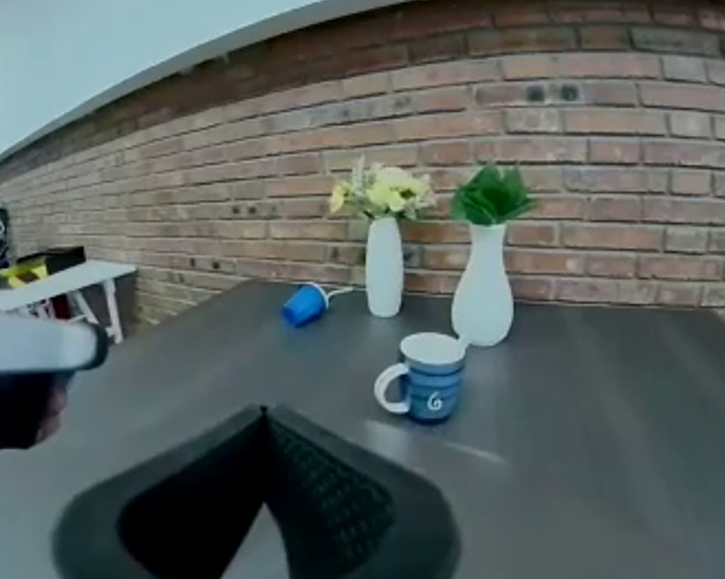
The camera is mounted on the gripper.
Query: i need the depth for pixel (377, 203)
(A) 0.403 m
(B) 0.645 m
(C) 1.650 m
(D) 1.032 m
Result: (B)
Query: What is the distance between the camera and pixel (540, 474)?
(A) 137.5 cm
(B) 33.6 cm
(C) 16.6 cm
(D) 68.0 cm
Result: (B)
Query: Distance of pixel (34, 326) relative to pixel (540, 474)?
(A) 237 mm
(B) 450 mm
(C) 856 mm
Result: (B)
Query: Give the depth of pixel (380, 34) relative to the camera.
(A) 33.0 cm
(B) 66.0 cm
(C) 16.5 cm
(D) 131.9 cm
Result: (B)
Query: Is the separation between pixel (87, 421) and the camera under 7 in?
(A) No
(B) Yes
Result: (A)
